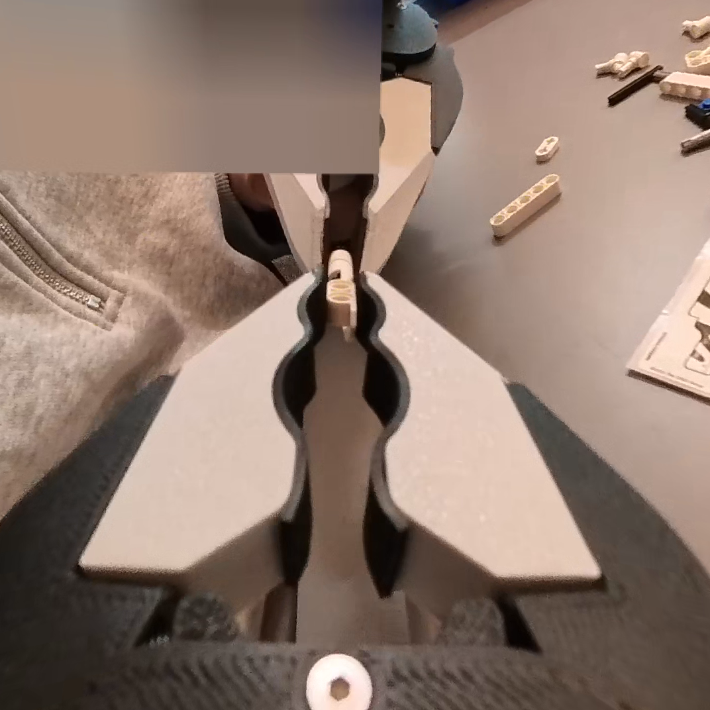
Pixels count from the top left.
the point at (281, 308) behind the point at (462, 442) (depth)	0.03 m.
farther of the point at (493, 216) and the point at (315, 500)	The point at (493, 216).
the point at (707, 48) vs the point at (656, 307) depth delta	0.07 m.
the point at (77, 620) distance from viewpoint	0.06 m.
distance the point at (707, 48) to the point at (77, 620)	0.35 m.
point-to-point distance the point at (656, 307)–the point at (315, 500)	0.14 m.
